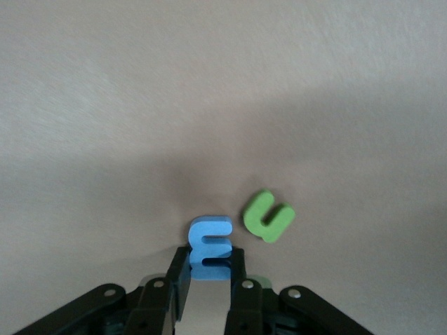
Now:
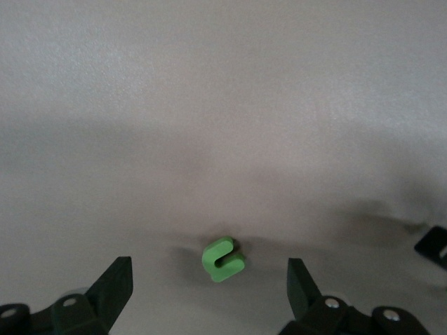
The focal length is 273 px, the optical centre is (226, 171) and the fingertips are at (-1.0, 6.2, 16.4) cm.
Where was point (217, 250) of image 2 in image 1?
[258, 207]
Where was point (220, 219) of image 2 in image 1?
[247, 174]
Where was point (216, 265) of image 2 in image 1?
[264, 224]
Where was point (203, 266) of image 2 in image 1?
[249, 231]
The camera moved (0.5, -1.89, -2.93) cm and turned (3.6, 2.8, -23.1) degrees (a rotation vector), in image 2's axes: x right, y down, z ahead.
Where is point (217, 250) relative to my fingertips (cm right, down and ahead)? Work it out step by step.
Match in image 1: (258, 207)
Lens distortion: small
With the camera's turn undone = (258, 207) rotated by (-3.6, -2.8, 23.1) degrees = (225, 231)
Disparity in y = 231 − 250 = -19 px
Pixels from centre = 231 − 171 = 60 px
Depth = (focal length × move down − pixels from centre × move ahead) / disparity = (273 × (-1.89) − 60 × (-2.93)) / (-19) = (-515.97 − (-175.8)) / (-19) = -340.17 / (-19) = 17.9 cm
Right of the camera = (x − centre x) × depth / focal length = (217 − 226) × 17.9 / 273 = -0.6 cm
Down from the camera = (y − centre y) × depth / focal length = (250 − 171) × 17.9 / 273 = 5.2 cm
From the fingertips = (right, down, depth) − fingertips = (-0.6, 5.2, 17.9) − (-1.0, 6.2, 16.4) = (0.4, -1.0, 1.5) cm
Is that point where the fingertips would close? no
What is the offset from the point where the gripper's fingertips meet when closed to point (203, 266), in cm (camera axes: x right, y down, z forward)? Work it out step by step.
Match in image 1: (249, 231)
Lens distortion: small
With the camera's turn undone = (249, 231) rotated by (-3.6, -2.8, 23.1) degrees = (207, 250)
Disparity in y = 250 − 266 = -16 px
Pixels from centre = 250 − 171 = 79 px
Depth = (focal length × move down − pixels from centre × move ahead) / disparity = (273 × (-1.89) − 79 × (-2.93)) / (-16) = (-515.97 − (-231.47)) / (-16) = -284.5 / (-16) = 17.8 cm
Right of the camera = (x − centre x) × depth / focal length = (203 − 226) × 17.8 / 273 = -1.5 cm
Down from the camera = (y − centre y) × depth / focal length = (266 − 171) × 17.8 / 273 = 6.2 cm
From the fingertips = (right, down, depth) − fingertips = (-1.5, 6.2, 17.8) − (-1.0, 6.2, 16.4) = (-0.5, 0.0, 1.4) cm
Is that point where the fingertips would close? maybe
